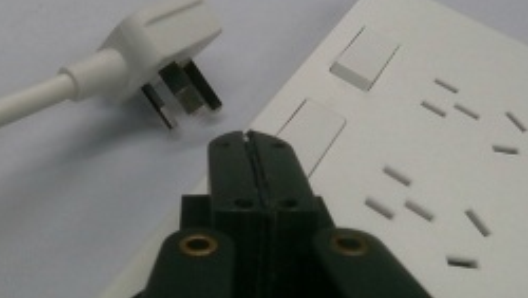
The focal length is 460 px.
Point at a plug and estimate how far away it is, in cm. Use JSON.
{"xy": [157, 41], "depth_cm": 13.2}
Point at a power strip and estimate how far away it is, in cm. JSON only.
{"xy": [427, 115], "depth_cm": 14.1}
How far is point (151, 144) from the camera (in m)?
0.155
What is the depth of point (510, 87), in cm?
15.2
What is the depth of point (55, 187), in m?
0.143
